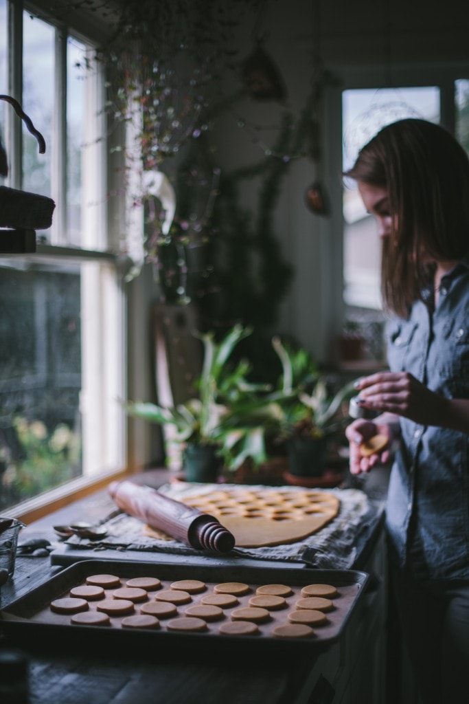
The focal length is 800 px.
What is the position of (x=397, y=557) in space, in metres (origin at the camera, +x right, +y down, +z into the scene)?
(0.34, 0.43, 1.67)

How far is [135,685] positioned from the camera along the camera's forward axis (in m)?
1.02

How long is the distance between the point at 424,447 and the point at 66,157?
51.2 inches

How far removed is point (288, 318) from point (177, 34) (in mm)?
1920

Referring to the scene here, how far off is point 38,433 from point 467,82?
8.26 feet

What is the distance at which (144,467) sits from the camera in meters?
2.71

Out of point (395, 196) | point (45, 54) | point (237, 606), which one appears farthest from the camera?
point (45, 54)

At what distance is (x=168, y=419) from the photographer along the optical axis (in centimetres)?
245

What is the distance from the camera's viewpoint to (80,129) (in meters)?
2.38

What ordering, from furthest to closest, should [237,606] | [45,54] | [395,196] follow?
[45,54] > [395,196] > [237,606]

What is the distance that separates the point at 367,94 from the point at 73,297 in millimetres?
1918

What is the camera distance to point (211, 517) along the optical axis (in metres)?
1.53

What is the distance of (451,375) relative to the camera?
1.58 m

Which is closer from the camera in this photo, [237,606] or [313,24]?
[237,606]

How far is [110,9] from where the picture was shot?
1738mm

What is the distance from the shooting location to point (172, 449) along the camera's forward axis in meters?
2.69

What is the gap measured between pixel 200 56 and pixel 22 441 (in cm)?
112

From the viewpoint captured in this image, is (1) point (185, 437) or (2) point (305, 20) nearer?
(1) point (185, 437)

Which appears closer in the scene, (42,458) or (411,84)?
(42,458)

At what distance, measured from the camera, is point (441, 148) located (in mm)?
1587

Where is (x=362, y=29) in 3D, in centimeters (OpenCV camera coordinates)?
(55, -138, 342)

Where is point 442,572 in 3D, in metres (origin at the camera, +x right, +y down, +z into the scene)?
(0.41, 0.43, 1.56)

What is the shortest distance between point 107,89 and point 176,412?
1005 millimetres
